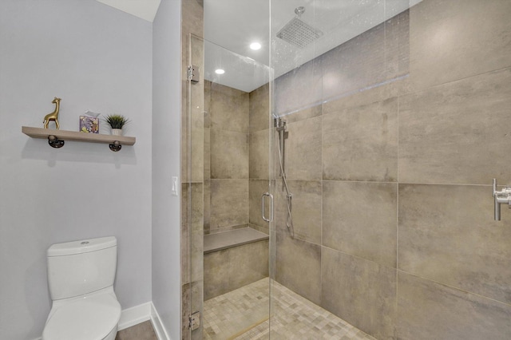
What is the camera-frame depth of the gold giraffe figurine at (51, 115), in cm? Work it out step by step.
Edges: (58, 97), (56, 129)
Actual size across the view ≈ 23.3 cm
Size in the image = √((58 - 56)² + (129 - 97)²) = 32 px
Focal length ≈ 220 px
Distance from the camera = focal length × actual size / size in the image = 220 × 23.3 / 32 = 160.2 cm
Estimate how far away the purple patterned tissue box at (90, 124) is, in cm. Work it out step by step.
Edges: (78, 124), (99, 124)
Actual size across the view ≈ 16.0 cm
Size in the image = 99 - 78 = 21 px
Distance from the camera = focal length × actual size / size in the image = 220 × 16.0 / 21 = 167.6 cm
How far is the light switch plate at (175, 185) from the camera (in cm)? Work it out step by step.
Edges: (175, 176), (175, 195)
Actual size across the view ≈ 13.3 cm
Size in the image = 195 - 176 = 19 px
Distance from the camera = focal length × actual size / size in the image = 220 × 13.3 / 19 = 154.0 cm
